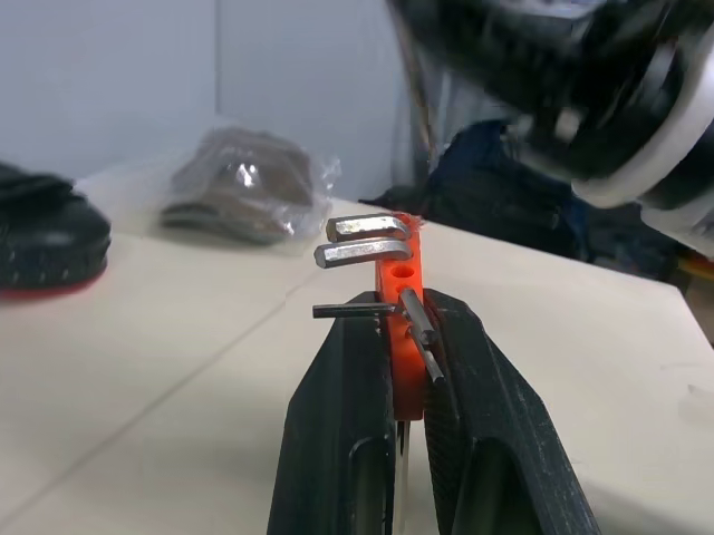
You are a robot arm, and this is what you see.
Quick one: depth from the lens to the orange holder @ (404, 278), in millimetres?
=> about 88 mm
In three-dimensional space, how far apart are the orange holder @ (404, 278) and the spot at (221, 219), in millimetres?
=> about 401 mm
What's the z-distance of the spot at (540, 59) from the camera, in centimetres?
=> about 12.4 cm
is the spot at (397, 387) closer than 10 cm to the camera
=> yes
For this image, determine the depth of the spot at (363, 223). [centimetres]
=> about 8.6 cm
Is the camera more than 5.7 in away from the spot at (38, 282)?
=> yes
